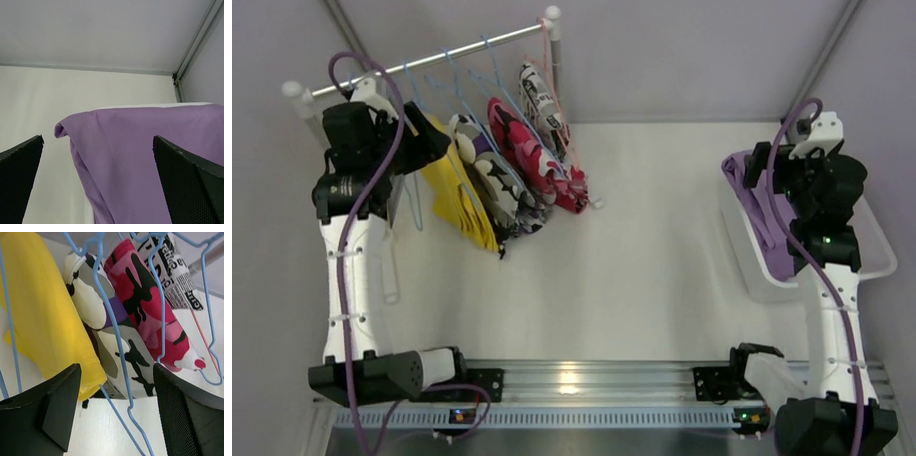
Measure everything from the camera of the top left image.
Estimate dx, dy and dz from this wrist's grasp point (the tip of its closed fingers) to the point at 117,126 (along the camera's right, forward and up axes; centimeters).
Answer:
(2.0, 11.0, 0.1)

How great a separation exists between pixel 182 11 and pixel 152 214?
1.595 ft

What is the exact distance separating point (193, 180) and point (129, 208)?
0.619 feet

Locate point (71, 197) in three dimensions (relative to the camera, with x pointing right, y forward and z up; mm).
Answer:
(-92, 407, -194)

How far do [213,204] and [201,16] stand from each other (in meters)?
0.557

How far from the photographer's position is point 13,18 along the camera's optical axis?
1.622 feet

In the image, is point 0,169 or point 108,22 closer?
point 0,169

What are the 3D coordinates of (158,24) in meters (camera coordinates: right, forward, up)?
(0.131, 0.519, 0.245)

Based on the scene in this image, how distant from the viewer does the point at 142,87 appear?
60.5cm

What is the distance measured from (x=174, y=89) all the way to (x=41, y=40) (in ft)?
1.477

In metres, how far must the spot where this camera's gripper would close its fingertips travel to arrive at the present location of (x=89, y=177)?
0.113

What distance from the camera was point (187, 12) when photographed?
1.619 feet

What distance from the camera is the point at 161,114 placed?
11.43 inches

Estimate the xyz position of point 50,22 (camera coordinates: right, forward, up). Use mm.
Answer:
(-176, 509, 254)

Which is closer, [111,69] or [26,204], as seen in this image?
[26,204]

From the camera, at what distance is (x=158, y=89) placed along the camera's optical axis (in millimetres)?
605

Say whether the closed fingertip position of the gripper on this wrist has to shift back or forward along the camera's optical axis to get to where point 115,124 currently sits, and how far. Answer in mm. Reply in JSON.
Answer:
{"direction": "forward", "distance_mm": 110}

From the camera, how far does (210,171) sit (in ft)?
0.264

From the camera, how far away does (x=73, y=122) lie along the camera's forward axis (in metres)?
0.227

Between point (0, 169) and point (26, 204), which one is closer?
point (0, 169)

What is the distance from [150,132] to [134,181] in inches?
2.98

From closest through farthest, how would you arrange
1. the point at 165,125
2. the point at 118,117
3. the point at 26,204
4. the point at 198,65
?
1. the point at 26,204
2. the point at 118,117
3. the point at 165,125
4. the point at 198,65

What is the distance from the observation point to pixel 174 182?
0.108 meters

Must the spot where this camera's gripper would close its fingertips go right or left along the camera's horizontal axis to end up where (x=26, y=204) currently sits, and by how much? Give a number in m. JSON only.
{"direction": "left", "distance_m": 0.043}

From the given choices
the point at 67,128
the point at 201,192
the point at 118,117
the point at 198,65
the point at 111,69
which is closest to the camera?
the point at 201,192

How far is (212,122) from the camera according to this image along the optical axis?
31.7 cm

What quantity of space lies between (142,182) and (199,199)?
7.75 inches
